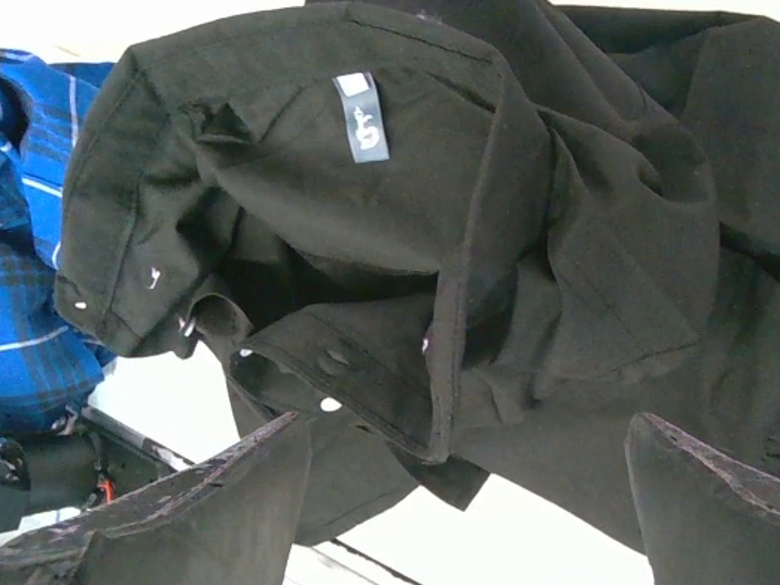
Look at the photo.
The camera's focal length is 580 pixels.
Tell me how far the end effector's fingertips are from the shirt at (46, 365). approx. 441 millimeters
